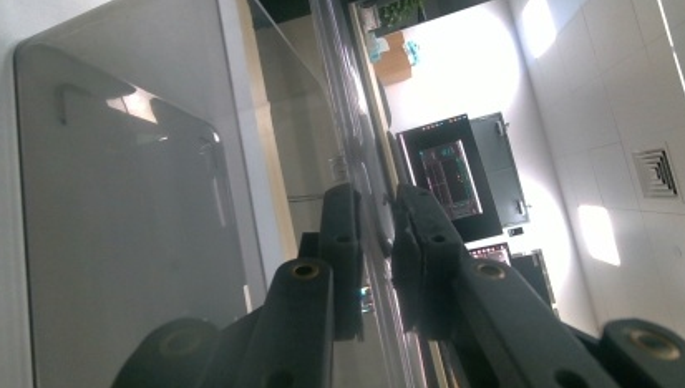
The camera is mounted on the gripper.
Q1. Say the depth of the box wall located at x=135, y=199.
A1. approx. 20.0 centimeters

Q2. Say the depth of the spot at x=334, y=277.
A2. approx. 7.7 centimeters

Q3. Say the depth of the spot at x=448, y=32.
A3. approx. 407.3 centimeters

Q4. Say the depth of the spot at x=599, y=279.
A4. approx. 349.3 centimeters

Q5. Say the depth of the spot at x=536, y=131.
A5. approx. 385.5 centimeters

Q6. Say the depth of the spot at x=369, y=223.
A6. approx. 10.2 centimeters

